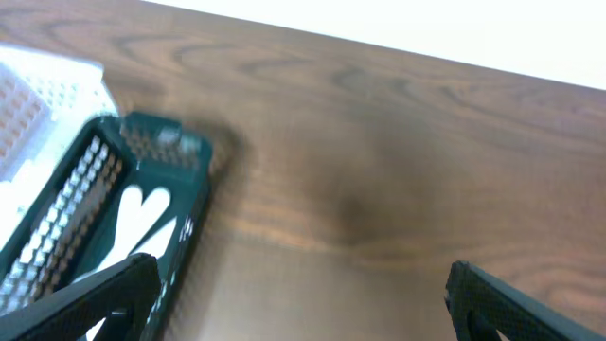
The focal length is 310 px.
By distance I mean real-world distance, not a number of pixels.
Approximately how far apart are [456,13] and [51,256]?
55.6 centimetres

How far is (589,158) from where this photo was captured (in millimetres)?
429

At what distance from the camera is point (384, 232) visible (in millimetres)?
359

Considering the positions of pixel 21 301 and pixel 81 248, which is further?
pixel 81 248

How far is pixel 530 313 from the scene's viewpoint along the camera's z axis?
6.2cm

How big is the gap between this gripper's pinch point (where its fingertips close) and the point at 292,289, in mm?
246

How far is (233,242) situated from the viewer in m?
0.340

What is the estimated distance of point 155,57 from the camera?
1.486 feet

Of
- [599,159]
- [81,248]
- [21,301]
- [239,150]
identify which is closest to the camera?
[21,301]

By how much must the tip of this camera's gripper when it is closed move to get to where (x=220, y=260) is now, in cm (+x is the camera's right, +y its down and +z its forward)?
(-8.6, 6.4, 23.6)

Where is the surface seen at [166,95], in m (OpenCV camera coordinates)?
(-0.185, -0.102, 0.423)

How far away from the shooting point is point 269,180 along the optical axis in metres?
0.377

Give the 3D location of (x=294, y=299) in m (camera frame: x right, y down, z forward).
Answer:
(-0.005, 0.136, 0.319)

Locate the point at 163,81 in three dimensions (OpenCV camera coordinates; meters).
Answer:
(-0.194, -0.124, 0.433)

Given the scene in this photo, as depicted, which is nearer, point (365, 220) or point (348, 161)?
point (365, 220)

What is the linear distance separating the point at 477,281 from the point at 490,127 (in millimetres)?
437

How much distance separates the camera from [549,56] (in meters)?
0.458

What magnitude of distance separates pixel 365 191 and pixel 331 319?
0.151 m

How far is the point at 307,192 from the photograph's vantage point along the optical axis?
374 millimetres

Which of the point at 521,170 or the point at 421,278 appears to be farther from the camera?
the point at 521,170

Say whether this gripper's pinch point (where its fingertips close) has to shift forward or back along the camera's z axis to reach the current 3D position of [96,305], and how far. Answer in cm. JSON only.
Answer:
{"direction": "back", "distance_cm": 2.5}

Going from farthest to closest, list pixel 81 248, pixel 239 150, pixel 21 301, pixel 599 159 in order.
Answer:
pixel 599 159
pixel 239 150
pixel 81 248
pixel 21 301

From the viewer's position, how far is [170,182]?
0.364 meters

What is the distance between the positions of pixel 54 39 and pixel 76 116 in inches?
6.42

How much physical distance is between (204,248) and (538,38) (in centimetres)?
53.3

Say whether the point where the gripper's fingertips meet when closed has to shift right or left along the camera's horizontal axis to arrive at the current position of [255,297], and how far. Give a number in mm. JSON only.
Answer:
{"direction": "left", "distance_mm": 46}

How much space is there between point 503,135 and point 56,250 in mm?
552
